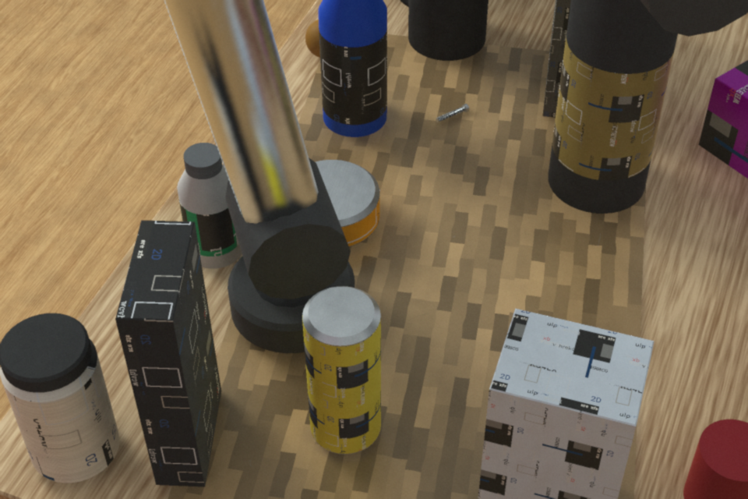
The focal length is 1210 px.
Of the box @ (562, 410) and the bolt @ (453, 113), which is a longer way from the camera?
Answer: bolt
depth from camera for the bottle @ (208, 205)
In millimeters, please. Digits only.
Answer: 975
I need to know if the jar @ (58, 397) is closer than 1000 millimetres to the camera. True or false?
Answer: True
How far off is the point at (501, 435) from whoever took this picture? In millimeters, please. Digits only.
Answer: 761
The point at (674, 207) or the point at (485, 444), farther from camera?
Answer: point at (674, 207)
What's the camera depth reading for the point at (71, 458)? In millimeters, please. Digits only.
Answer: 854
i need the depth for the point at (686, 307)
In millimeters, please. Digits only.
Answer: 995
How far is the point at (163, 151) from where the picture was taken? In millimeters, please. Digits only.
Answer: 2408
